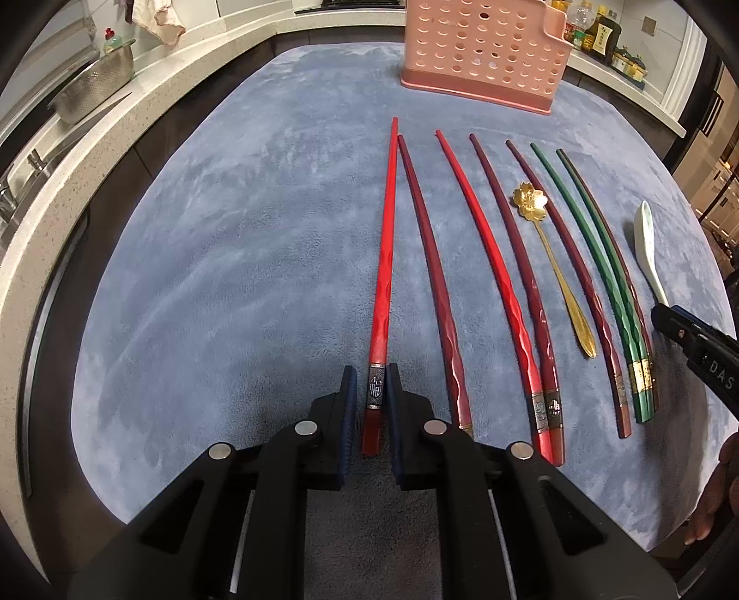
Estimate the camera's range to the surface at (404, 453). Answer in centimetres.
6.6 cm.
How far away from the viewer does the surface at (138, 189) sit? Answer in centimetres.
23.8 cm.
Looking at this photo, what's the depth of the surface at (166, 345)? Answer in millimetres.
128 mm.
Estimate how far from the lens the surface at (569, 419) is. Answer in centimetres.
10.7 cm.
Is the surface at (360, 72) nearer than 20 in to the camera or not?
Yes.
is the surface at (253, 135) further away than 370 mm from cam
No.
